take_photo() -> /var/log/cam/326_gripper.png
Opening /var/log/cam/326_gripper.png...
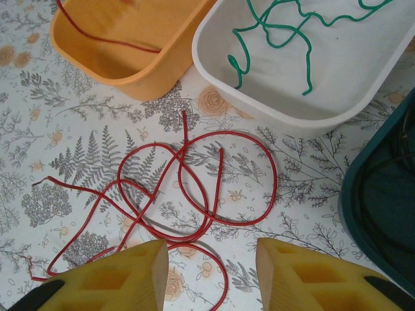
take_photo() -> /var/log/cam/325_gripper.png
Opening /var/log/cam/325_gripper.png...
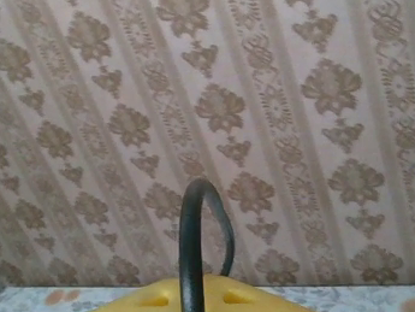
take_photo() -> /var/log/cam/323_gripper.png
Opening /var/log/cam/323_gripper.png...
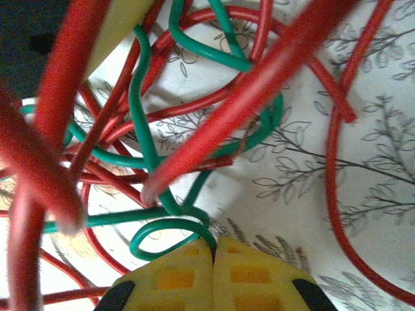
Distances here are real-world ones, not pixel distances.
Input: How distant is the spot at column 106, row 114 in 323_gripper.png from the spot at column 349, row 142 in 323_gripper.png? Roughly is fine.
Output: Approximately 3 inches
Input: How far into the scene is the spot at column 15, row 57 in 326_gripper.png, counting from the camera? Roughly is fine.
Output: Approximately 15 inches
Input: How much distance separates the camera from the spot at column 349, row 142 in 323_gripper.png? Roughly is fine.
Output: Approximately 3 inches
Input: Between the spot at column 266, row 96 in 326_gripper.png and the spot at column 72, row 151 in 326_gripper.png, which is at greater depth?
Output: The spot at column 72, row 151 in 326_gripper.png
